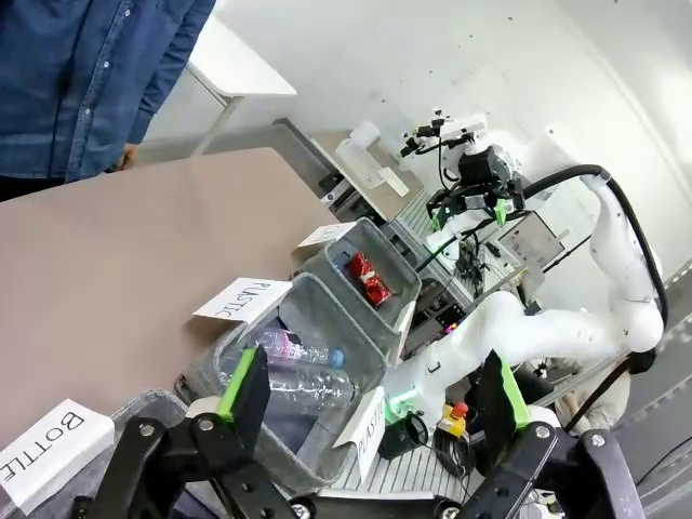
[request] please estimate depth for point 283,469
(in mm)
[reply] approximately 418 millimetres
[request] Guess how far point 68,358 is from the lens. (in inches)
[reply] approximately 15.3 inches
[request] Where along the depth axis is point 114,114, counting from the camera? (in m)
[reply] approximately 0.517 metres
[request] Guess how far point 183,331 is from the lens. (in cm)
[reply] approximately 53.8 centimetres
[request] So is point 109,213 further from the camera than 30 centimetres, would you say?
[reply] yes
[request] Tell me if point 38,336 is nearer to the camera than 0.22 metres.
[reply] no
